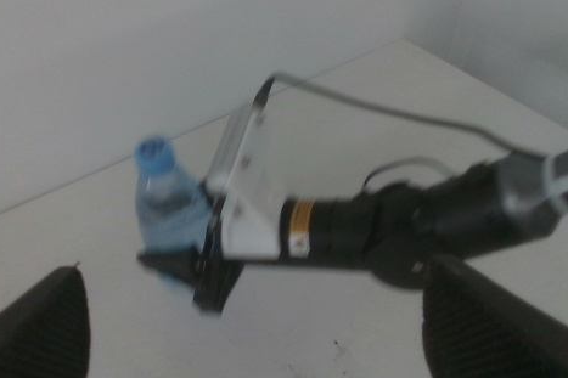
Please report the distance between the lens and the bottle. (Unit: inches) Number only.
18.2
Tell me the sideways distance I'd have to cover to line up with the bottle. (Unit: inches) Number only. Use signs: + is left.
2.3
